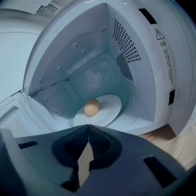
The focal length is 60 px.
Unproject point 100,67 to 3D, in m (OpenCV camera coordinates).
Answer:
(0.014, -0.154, 0.275)

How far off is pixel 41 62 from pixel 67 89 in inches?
9.76

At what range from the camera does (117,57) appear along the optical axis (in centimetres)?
16.3

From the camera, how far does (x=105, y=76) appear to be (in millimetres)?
293

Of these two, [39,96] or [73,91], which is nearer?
[39,96]

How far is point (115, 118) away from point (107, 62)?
254 millimetres

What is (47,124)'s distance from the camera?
149 mm

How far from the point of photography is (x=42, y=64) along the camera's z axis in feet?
0.230

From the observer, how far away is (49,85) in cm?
19.5

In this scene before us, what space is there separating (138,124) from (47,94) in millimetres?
299

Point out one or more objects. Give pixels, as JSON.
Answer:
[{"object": "white plate", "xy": [113, 102]}, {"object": "round tan food", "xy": [91, 108]}]

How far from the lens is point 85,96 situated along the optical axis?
36.1cm

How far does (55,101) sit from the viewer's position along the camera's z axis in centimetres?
20.9

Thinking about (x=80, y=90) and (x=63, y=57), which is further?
(x=80, y=90)

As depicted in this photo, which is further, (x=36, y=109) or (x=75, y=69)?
(x=75, y=69)

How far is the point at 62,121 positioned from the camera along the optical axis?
0.203m

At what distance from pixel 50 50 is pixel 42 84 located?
0.150 metres

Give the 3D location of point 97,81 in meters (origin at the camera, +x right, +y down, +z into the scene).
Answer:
(-0.004, -0.092, 0.312)
